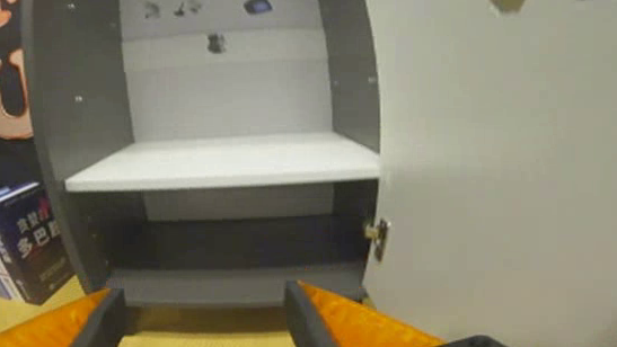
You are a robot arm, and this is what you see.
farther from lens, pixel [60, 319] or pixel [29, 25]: pixel [29, 25]
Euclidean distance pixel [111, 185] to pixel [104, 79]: 241 millimeters
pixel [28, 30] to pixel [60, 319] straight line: 364 millimeters
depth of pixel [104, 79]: 485 millimeters
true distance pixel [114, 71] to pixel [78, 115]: 176 millimeters
